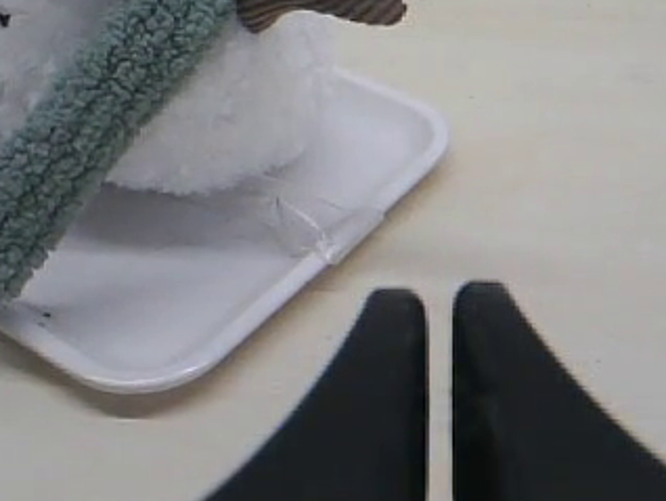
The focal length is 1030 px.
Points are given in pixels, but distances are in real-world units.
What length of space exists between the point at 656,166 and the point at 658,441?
156mm

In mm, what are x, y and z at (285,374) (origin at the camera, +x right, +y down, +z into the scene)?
(-16, 42, 364)

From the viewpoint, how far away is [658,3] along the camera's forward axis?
580mm

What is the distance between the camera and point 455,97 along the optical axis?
1.630 ft

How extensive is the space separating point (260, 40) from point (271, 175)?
0.08 meters

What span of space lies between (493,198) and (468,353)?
1.132 ft

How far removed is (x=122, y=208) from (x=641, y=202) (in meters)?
0.22

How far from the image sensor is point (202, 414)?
1.154 feet

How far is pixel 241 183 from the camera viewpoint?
43.5 cm

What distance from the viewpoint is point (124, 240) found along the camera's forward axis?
1.344ft

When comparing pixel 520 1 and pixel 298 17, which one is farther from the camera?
pixel 520 1

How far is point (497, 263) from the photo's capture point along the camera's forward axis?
1.343 feet

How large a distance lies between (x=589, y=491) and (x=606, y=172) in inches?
15.71

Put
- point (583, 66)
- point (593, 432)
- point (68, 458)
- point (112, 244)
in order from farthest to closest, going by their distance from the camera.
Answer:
point (583, 66)
point (112, 244)
point (68, 458)
point (593, 432)

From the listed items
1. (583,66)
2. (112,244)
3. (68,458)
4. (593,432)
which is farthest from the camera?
(583,66)

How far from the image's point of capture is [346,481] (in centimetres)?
7.8

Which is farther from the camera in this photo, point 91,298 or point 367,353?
point 91,298

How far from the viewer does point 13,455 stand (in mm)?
340

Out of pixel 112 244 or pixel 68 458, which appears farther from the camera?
pixel 112 244

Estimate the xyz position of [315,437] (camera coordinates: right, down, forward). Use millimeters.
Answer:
(-1, 15, 85)

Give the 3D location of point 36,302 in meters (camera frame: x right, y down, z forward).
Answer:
(-0.106, 0.018, 0.385)

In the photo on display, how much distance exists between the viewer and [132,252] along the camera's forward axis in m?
0.40

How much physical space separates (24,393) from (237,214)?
4.26 inches
